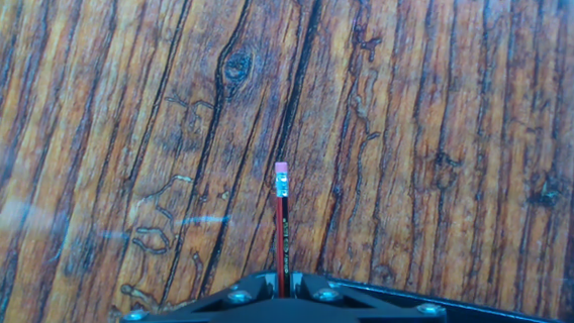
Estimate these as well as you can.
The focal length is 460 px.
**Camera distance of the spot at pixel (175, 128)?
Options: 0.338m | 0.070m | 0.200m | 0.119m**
0.338m

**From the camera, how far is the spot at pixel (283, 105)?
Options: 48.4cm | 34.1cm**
34.1cm

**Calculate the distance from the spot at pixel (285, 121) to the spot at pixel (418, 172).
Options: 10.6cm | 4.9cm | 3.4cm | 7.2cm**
10.6cm

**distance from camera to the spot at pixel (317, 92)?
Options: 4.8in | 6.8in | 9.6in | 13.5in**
13.5in

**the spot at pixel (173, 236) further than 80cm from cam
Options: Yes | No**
No

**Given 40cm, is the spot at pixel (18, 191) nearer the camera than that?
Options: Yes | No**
Yes

